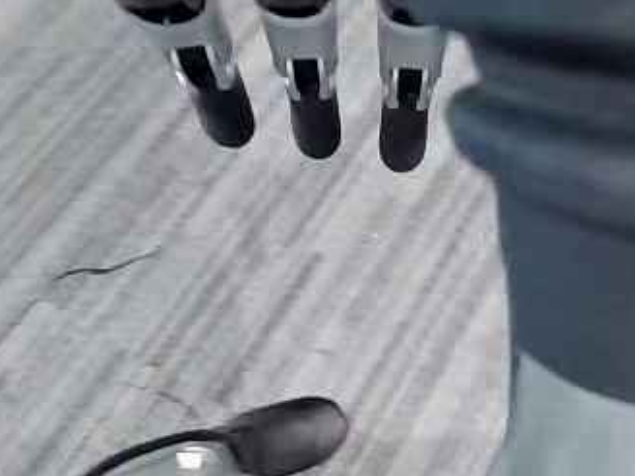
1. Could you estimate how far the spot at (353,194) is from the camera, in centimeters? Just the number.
66
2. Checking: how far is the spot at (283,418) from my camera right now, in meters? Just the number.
0.56
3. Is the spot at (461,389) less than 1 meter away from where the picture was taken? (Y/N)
Y.
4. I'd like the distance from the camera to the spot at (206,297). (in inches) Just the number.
24
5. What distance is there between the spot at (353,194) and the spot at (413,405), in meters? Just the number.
0.24
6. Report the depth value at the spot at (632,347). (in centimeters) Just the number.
6
